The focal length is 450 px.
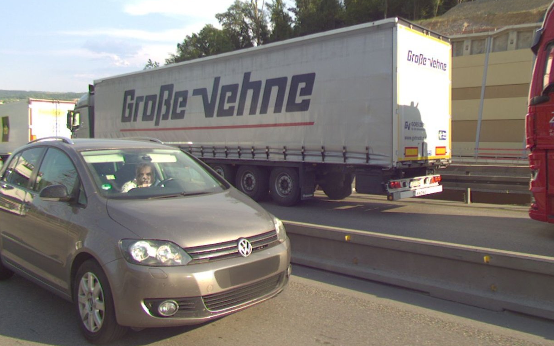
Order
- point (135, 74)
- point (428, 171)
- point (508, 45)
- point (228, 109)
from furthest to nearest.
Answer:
point (508, 45) > point (135, 74) > point (228, 109) > point (428, 171)

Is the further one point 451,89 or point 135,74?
point 135,74

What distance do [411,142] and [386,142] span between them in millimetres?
563

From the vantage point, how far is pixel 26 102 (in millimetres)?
23902

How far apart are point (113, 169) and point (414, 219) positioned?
5.75m

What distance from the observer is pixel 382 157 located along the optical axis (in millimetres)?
9108

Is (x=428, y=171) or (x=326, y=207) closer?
(x=428, y=171)

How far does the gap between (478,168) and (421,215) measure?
2.57 m

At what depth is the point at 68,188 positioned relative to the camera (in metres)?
5.99

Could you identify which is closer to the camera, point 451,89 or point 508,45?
point 451,89

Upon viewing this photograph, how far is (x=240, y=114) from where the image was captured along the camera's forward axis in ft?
39.8

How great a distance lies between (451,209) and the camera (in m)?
10.6

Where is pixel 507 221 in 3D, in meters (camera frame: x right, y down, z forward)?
(4.37, 0.89, 8.51)

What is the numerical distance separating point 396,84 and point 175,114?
25.2 ft

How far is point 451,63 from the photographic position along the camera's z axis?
34.3 ft

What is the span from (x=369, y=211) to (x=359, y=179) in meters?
2.28

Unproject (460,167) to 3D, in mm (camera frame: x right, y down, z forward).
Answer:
(4638, -122, 11297)

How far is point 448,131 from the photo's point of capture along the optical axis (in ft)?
34.2

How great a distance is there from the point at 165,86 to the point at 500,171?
1002cm

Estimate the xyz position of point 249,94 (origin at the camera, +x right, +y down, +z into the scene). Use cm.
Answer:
(-70, -201, 1182)

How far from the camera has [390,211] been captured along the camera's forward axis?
10165mm

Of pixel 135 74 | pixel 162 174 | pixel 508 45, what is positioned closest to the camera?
pixel 162 174

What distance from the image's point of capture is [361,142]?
30.9 feet
